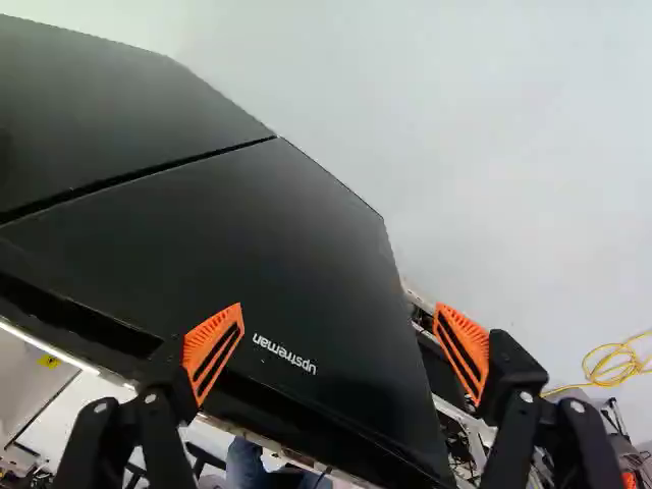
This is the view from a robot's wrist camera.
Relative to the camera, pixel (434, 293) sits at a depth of 1.08 meters.
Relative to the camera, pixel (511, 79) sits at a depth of 0.70 meters.
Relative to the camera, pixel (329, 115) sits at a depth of 0.77 meters.
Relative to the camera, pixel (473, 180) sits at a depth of 0.84 meters.
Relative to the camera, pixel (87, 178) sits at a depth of 0.23 meters.
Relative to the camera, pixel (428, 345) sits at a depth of 0.80 meters.
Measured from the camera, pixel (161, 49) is 0.72 meters away.
